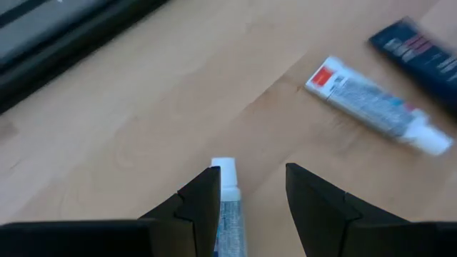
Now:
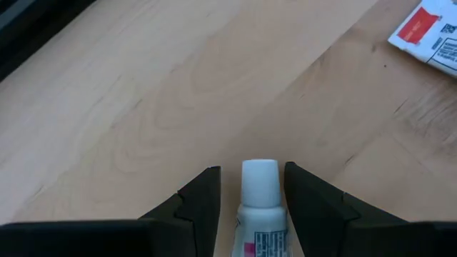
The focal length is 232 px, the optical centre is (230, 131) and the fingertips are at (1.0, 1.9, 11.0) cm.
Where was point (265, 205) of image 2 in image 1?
[227, 185]
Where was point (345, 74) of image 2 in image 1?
[280, 104]
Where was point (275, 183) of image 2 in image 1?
[234, 171]
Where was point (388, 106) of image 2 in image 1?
[306, 127]
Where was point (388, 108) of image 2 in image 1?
[306, 128]
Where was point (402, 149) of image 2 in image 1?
[315, 154]
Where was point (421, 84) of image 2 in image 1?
[325, 112]
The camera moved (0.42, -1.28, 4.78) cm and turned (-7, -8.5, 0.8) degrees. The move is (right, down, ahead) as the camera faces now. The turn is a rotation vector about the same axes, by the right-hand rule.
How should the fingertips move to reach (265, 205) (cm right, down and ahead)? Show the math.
Match in image 1: (227, 185)
Lens distortion: small
Corrected for the turn = (227, 185) rotated by (7, 8.5, -0.8) degrees = (262, 156)
Shift in y = 156 - 205 = -49 px
Pixels from centre = 156 - 131 = 25 px
Depth = (focal length · move down - pixels from centre · move ahead) / shift = (232 · (-1.28) - 25 · 4.78) / (-49) = (-296.96 - 119.5) / (-49) = -416.46 / (-49) = 8.5 cm
Right of the camera = (x - centre x) · depth / focal length = (265 - 230) · 8.5 / 232 = 1.3 cm
Down from the camera = (y - centre y) · depth / focal length = (205 - 131) · 8.5 / 232 = 2.7 cm
From the fingertips = (right, down, depth) - fingertips = (1.3, 2.7, 8.5) - (1.0, 1.9, 11.0) = (0.3, 0.8, -2.5) cm
Would closing now pinch that exact spot? maybe
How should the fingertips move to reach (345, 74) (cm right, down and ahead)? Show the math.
Match in image 1: (280, 104)
Lens distortion: small, but the point shifts too little to triangulate reliably
Depth by eye ≈ 11.6 cm
Right of the camera = (x - centre x) · depth / focal length = (345 - 230) · 11.6 / 232 = 5.8 cm
Down from the camera = (y - centre y) · depth / focal length = (74 - 131) · 11.6 / 232 = -2.8 cm
From the fingertips = (right, down, depth) - fingertips = (5.8, -2.8, 11.6) - (1.0, 1.9, 11.0) = (4.8, -4.7, 0.6) cm
Would closing now pinch that exact spot? no
